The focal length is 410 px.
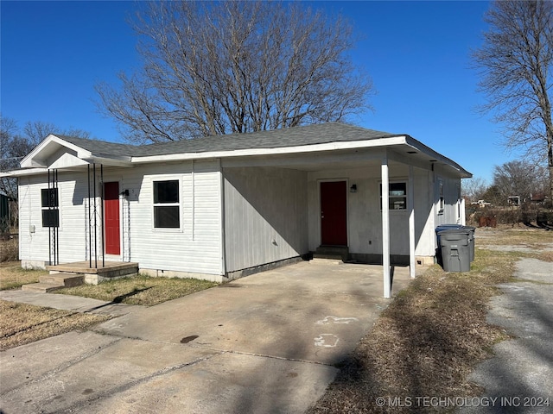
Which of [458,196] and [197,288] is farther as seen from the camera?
[458,196]

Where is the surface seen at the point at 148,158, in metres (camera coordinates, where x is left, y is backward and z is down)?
(2.84, -9.07, -1.08)

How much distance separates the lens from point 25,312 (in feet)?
21.2

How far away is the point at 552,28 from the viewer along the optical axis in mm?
23766

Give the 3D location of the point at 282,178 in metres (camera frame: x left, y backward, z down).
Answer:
(-0.17, -10.84, -0.77)

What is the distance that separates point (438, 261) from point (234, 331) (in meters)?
7.28

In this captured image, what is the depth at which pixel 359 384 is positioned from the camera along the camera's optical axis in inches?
143

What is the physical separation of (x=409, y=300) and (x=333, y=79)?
66.5 ft

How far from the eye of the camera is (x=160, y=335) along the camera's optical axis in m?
5.18

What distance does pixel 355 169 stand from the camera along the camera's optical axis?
11398 millimetres

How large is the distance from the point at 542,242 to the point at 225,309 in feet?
49.8

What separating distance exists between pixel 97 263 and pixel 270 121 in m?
17.9

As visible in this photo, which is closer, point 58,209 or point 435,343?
point 435,343

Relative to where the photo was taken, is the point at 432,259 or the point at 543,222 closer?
the point at 432,259

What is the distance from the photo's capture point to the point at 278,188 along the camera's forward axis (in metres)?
10.6

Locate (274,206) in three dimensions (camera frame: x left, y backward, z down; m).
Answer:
(0.05, -10.40, -0.01)

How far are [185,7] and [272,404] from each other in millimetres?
23604

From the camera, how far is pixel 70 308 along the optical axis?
668cm

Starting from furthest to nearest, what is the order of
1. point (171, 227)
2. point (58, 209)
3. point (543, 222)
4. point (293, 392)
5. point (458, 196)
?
1. point (543, 222)
2. point (458, 196)
3. point (58, 209)
4. point (171, 227)
5. point (293, 392)

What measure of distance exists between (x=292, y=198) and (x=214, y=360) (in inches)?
289

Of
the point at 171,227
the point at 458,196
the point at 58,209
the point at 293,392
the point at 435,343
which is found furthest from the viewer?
the point at 458,196

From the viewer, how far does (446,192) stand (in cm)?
1293

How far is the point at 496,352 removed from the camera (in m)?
4.35
